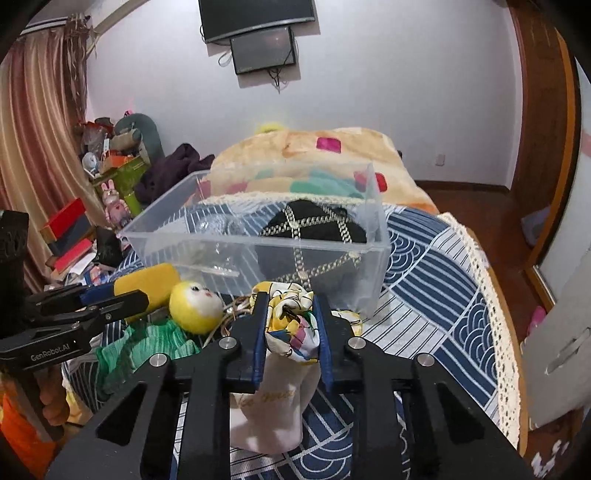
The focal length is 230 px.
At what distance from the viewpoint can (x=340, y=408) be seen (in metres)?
0.12

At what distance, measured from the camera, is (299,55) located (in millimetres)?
1087

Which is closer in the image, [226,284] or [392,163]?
[226,284]

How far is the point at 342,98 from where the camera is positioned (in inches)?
49.34

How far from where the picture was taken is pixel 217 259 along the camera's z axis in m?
0.18

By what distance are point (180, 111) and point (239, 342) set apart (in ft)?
6.01

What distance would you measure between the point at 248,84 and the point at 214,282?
5.024ft

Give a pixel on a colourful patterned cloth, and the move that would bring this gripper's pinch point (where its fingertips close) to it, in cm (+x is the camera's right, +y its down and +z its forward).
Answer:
[291, 325], offset (0.0, -0.1, -3.2)

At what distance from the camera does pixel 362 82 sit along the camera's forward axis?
115.5 centimetres

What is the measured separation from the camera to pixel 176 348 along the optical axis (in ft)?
0.49

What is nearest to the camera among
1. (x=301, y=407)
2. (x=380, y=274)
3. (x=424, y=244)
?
(x=301, y=407)

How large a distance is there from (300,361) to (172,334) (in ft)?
0.39

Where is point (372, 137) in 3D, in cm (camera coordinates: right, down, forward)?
(31.2, -40.0, 74.1)

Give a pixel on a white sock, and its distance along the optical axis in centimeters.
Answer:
(273, 406), 9.7 centimeters

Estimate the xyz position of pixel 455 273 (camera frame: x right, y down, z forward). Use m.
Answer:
(0.166, 0.028, 0.181)

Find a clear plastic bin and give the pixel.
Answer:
[155,240]

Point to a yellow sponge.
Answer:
[155,277]

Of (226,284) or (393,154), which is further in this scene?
(393,154)

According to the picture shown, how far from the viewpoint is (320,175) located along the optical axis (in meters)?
0.28

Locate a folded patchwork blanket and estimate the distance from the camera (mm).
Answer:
[314, 155], 651 mm

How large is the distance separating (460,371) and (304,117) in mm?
1580

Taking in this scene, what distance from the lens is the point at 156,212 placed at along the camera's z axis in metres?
0.25

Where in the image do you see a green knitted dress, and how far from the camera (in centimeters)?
(147,343), 13.9 centimeters
